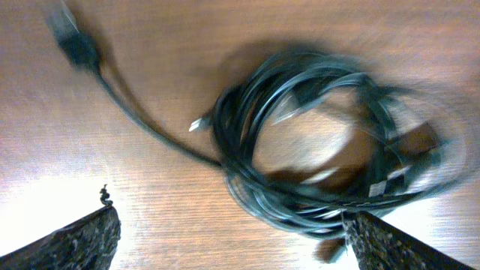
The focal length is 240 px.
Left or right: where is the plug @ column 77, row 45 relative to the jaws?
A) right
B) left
B)
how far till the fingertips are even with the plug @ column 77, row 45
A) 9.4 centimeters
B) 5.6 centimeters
B)
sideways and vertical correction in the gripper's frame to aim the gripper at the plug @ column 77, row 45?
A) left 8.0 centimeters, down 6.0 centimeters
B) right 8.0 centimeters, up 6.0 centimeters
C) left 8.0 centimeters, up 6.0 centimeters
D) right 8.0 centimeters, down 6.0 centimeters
C)
